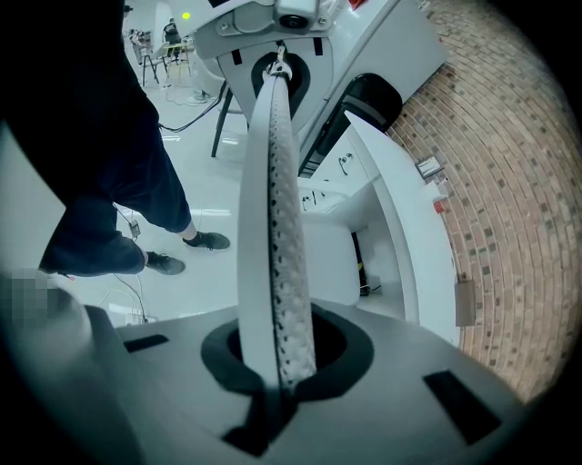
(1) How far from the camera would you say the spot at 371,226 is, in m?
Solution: 0.885 meters
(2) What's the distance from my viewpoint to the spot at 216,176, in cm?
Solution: 92.7 centimeters
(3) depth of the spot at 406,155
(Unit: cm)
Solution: 62.5 centimeters
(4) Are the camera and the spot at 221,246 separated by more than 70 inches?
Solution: no
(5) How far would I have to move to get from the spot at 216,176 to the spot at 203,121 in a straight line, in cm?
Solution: 83.6 centimeters
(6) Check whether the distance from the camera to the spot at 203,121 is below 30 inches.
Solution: no
